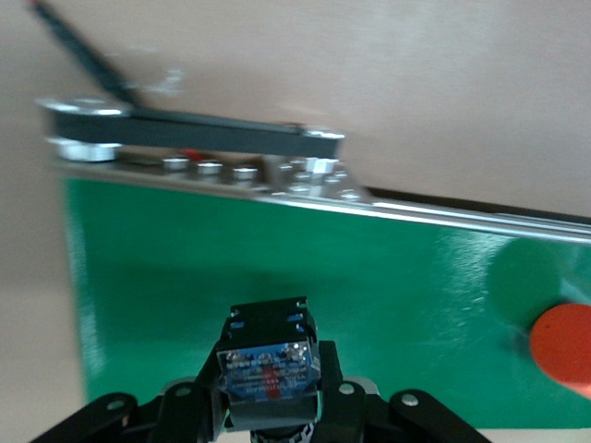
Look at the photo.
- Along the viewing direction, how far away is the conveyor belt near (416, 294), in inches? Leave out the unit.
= 7.4
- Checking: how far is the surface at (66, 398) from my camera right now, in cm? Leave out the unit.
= 27.8
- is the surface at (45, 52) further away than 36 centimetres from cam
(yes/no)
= no
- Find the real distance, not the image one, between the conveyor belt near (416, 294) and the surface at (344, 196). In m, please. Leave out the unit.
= 0.067
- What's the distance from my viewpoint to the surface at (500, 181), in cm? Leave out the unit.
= 24.2
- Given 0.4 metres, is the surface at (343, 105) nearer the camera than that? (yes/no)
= yes
